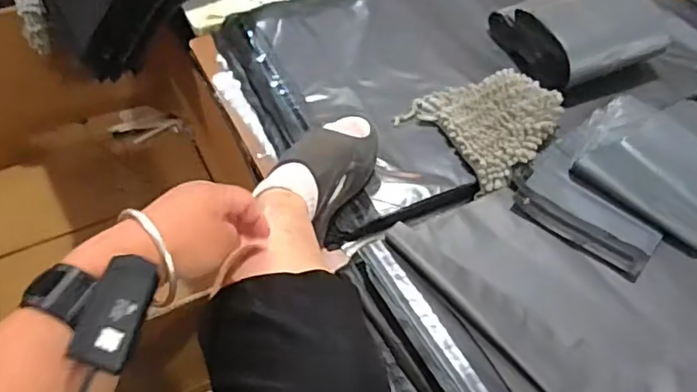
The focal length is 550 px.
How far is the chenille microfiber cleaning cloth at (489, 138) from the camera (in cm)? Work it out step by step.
Endpoints: (412, 102), (512, 179)
Real size ≈ 20.7 cm
Size in pixels = √((512 − 412)² + (179 − 102)²) = 126 px
Distance from the camera = focal length × real size / size in pixels = 550 × 20.7 / 126 = 90.4 cm
